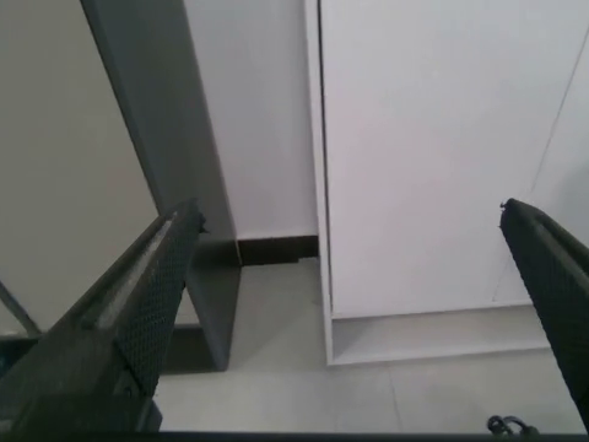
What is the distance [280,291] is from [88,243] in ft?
1.37

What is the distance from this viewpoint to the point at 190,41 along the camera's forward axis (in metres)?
0.64

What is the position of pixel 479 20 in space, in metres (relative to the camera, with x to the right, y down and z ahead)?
(0.166, -0.180, 0.349)

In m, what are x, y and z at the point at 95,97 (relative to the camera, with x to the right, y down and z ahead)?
(-0.192, -0.119, 0.399)

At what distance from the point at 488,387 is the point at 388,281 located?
306mm

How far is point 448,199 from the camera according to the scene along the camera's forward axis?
0.47 metres

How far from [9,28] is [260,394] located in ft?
1.99

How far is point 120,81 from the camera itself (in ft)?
1.29

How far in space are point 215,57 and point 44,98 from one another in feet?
1.05

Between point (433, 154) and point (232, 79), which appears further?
point (232, 79)

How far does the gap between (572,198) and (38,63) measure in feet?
1.96

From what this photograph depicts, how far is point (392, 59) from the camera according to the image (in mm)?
372

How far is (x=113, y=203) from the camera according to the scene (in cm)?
47.9

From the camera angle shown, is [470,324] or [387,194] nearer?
[387,194]

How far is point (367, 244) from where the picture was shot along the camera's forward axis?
0.52m

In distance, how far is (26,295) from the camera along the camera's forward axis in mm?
589

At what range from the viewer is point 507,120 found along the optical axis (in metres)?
0.41

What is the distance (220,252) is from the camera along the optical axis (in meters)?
0.73

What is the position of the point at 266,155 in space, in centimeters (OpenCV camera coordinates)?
(-5.2, -12.4, 76.9)

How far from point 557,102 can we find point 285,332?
23.36 inches
